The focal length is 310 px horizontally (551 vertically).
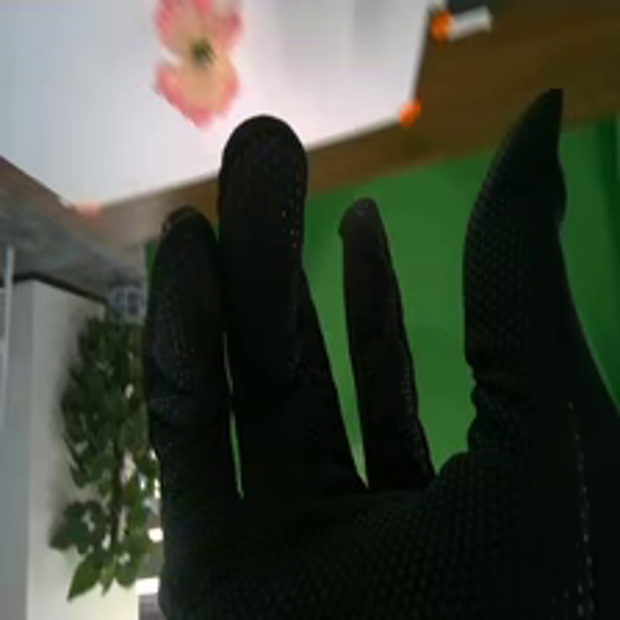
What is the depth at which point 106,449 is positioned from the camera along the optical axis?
2.502 meters

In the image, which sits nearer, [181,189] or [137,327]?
[181,189]

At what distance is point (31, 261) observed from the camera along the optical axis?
7.103 feet

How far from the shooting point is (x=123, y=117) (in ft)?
0.695

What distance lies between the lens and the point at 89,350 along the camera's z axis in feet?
8.725

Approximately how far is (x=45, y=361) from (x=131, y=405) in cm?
60.5

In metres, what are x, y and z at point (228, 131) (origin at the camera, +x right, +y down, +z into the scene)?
(-0.065, -0.076, 0.239)

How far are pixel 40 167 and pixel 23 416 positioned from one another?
8.941 feet

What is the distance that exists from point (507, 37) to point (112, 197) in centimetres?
32.3

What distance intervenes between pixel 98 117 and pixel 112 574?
2953mm

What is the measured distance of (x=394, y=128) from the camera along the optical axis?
0.871 ft

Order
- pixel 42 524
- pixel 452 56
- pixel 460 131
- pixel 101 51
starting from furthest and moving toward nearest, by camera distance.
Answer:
pixel 42 524 → pixel 460 131 → pixel 452 56 → pixel 101 51

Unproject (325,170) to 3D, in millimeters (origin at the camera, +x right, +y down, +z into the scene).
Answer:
(12, -74, 297)

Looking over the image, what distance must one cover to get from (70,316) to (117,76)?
2958 millimetres

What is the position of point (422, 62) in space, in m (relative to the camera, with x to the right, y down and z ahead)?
(0.075, -0.096, 0.215)

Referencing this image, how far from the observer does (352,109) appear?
0.241 meters

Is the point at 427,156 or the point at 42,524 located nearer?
the point at 427,156

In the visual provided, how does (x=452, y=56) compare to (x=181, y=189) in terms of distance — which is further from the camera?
(x=181, y=189)

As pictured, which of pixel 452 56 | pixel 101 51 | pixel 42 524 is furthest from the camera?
pixel 42 524

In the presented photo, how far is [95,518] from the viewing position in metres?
2.472

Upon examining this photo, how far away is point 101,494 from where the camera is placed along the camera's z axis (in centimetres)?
251.8

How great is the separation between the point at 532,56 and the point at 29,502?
9.819 ft

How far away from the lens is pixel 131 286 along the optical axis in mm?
2667
